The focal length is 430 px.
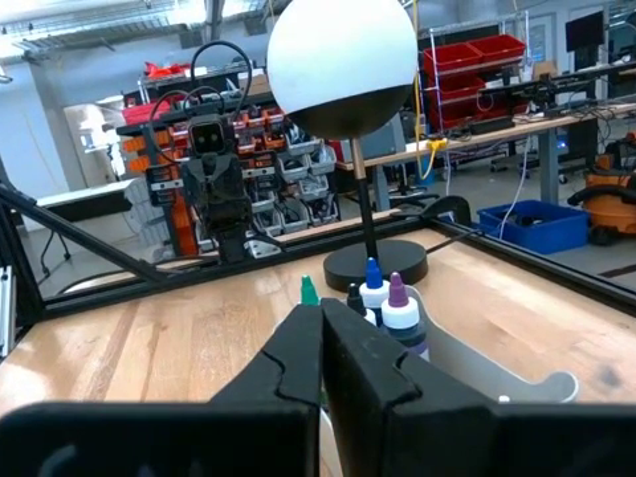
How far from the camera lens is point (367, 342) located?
80 millimetres

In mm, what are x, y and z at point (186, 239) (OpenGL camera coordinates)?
(-783, -4, -2472)

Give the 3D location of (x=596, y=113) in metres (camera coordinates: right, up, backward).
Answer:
(1.595, 0.721, -2.610)

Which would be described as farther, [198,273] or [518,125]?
[518,125]

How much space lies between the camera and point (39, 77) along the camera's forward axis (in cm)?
414.3

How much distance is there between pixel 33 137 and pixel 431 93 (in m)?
4.076

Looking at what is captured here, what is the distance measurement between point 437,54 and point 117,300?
410.9cm

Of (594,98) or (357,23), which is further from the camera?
(594,98)

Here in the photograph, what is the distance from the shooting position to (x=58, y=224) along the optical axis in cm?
64.6

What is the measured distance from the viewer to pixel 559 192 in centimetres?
316.6

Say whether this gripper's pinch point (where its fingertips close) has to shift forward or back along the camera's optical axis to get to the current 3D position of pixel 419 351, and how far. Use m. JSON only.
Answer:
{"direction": "forward", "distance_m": 0.233}

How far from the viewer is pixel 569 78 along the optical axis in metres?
2.857

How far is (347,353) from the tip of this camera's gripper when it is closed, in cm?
3.2

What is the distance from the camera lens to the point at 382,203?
265.8 cm

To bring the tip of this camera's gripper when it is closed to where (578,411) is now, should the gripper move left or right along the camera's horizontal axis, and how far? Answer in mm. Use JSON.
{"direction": "right", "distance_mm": 22}

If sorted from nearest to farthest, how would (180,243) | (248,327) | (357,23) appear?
(357,23)
(248,327)
(180,243)

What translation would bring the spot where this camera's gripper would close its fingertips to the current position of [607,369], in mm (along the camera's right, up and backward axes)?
(239, -90, -268)

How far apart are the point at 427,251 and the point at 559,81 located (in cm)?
271.3

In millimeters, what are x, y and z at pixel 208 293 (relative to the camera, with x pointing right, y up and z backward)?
(-177, -89, -676)

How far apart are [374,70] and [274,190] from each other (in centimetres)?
170.9

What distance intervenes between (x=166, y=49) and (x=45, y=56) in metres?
1.221

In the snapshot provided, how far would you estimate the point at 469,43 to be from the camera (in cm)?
402.3

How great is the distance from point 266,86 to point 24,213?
1641 millimetres

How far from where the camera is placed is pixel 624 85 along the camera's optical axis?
4277mm

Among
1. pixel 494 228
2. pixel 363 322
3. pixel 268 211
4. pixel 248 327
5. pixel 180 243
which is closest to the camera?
pixel 363 322

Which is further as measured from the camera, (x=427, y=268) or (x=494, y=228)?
(x=494, y=228)

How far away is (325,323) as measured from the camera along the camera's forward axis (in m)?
0.091
